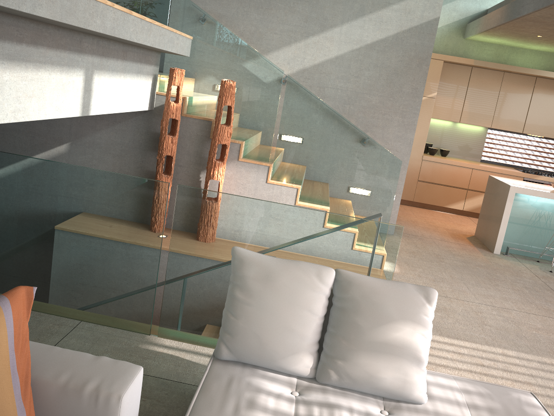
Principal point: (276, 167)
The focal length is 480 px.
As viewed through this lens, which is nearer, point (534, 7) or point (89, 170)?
point (89, 170)

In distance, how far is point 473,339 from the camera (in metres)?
3.65

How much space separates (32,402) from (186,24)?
12.8ft

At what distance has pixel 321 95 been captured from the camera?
6.05m

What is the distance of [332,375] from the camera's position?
2082 mm

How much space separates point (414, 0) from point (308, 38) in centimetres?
134

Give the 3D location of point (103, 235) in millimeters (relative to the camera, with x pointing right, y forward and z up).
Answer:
(-1057, 2906, -410)

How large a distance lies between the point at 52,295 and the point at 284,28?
4.18 m

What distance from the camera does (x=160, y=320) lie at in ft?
9.69

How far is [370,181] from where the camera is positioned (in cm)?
482

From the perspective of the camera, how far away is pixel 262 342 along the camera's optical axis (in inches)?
82.2

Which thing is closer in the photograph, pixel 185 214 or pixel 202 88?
pixel 185 214

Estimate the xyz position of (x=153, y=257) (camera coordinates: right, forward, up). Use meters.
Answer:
(-0.75, 2.89, -0.54)

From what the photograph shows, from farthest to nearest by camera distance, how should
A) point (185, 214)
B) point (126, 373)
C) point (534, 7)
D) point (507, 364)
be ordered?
1. point (534, 7)
2. point (507, 364)
3. point (185, 214)
4. point (126, 373)

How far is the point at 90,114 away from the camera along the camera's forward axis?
3.52 m

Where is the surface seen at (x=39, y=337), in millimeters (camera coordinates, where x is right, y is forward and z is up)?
(-1374, 2768, -980)

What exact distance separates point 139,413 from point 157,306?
7.61ft

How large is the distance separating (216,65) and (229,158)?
947mm

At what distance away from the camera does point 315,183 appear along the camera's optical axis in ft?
16.0

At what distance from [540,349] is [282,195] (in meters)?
2.55

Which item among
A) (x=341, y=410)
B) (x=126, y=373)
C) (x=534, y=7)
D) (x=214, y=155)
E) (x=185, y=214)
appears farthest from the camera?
(x=534, y=7)

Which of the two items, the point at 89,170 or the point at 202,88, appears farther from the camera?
the point at 202,88

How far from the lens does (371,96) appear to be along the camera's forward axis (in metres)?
5.98
